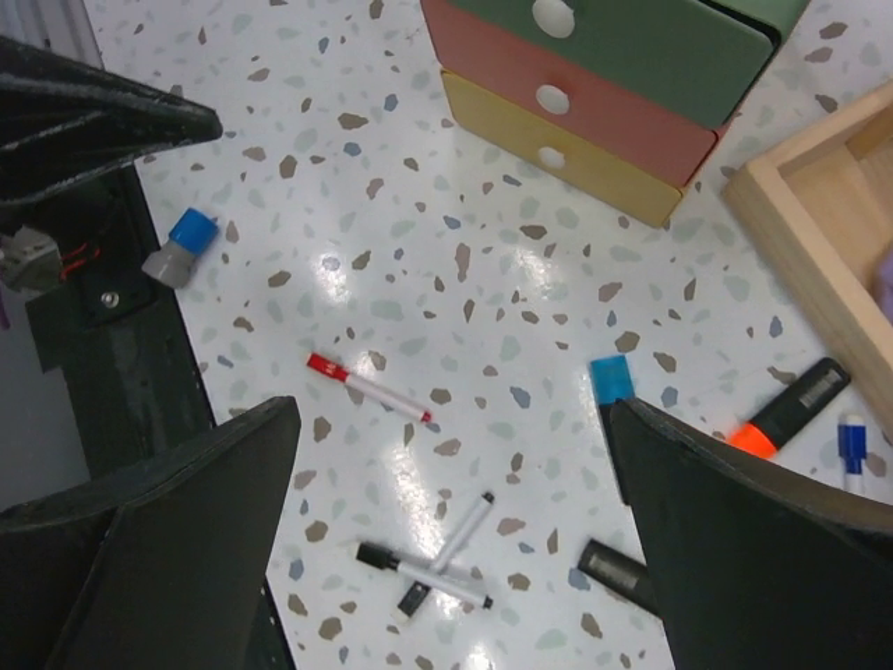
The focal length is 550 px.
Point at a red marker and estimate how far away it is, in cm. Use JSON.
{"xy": [329, 369], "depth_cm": 42.2}
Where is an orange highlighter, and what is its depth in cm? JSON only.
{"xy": [807, 397], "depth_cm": 37.3}
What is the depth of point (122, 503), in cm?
7.7
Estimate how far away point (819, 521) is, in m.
0.07
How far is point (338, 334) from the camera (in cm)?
43.9
